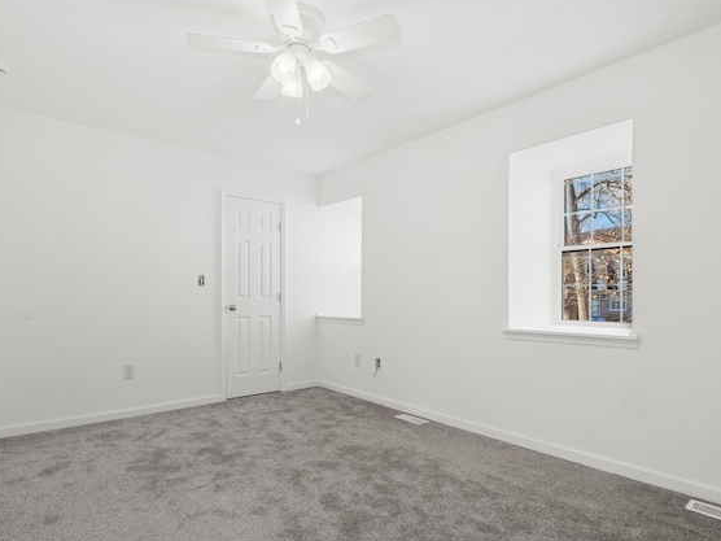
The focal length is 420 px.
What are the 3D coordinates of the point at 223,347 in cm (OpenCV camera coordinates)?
(-141, 79, 435)

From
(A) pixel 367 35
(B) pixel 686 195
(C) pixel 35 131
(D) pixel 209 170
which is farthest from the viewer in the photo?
(D) pixel 209 170

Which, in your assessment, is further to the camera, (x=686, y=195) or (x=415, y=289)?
(x=415, y=289)

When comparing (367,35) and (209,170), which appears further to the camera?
(209,170)

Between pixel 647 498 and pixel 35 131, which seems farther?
pixel 35 131

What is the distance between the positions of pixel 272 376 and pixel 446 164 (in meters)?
2.91

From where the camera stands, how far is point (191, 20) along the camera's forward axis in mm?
2229

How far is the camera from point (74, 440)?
124 inches

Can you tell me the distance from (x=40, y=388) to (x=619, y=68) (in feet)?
15.7

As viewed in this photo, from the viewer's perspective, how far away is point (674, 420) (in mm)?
2379

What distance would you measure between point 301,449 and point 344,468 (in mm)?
459

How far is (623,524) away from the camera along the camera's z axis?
79.7 inches

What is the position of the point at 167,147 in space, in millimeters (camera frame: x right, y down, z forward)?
(-1868, -1194, 4109)

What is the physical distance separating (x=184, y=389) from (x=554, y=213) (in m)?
3.74

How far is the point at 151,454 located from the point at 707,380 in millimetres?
3412

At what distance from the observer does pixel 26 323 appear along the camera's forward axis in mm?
3362

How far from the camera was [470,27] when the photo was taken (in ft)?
7.55

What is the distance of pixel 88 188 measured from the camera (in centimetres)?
367

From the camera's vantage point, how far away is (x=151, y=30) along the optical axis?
2.31m

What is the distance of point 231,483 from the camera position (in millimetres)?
2448

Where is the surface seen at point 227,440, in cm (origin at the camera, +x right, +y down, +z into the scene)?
(-100, 128, 317)

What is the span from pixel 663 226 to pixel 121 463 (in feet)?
11.9

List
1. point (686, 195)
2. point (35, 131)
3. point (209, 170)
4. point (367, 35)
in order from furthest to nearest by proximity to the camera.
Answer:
point (209, 170), point (35, 131), point (686, 195), point (367, 35)
